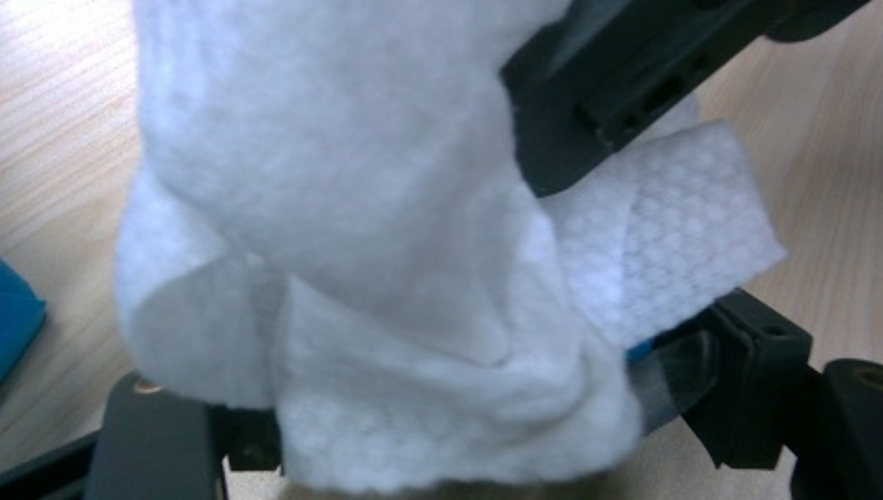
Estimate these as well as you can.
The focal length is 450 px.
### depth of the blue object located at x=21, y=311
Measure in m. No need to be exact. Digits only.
0.10

